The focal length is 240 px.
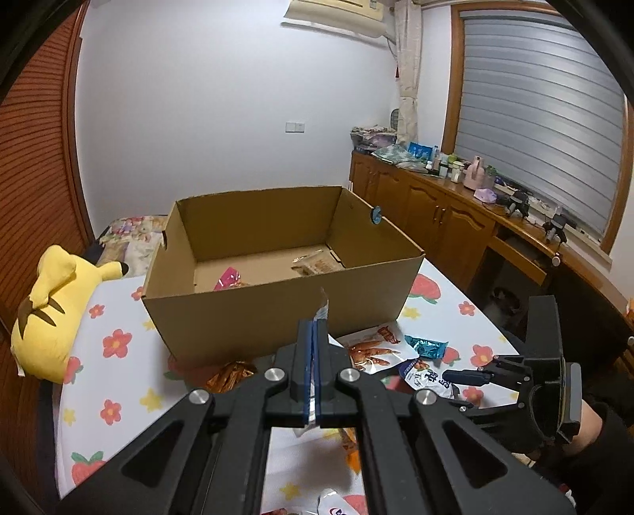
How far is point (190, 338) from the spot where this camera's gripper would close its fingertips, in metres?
0.160

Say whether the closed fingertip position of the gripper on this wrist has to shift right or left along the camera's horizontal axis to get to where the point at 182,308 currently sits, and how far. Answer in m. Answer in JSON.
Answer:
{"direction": "left", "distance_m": 0.119}

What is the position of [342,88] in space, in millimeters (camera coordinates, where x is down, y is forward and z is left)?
(-1583, 1782, -245)

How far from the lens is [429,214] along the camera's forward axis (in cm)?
147.4

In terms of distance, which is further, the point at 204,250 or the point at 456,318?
the point at 204,250

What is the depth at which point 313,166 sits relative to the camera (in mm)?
2149

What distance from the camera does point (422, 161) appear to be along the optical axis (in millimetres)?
1706

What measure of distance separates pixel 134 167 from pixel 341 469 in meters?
2.229

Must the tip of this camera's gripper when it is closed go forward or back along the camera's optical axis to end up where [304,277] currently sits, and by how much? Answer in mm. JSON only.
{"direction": "forward", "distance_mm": 88}

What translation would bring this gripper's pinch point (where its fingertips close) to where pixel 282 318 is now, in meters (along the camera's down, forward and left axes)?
(0.022, 0.114, 0.033)

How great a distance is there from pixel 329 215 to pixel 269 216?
0.116 m

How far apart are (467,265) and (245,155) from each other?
1858mm

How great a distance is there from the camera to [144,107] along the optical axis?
1.245 metres

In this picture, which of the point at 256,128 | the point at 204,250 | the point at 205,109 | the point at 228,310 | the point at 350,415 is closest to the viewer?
the point at 350,415

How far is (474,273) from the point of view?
1.210 m

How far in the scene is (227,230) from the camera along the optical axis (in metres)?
0.408

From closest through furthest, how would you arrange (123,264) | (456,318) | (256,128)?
(456,318) < (123,264) < (256,128)

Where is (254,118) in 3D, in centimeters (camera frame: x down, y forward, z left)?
(-118.2, 169.3, 50.1)

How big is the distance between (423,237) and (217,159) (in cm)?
171.2

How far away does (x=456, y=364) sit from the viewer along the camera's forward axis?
10.98 inches

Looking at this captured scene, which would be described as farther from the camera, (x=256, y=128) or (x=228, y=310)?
(x=256, y=128)

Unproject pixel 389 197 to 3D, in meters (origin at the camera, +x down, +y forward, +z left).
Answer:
(-0.524, 1.841, -0.591)

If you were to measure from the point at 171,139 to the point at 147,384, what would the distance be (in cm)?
195.9

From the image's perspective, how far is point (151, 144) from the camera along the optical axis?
144.7 centimetres

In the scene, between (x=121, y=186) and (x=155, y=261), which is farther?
(x=121, y=186)

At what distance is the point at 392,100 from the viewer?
1993 mm

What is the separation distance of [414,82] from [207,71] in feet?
5.648
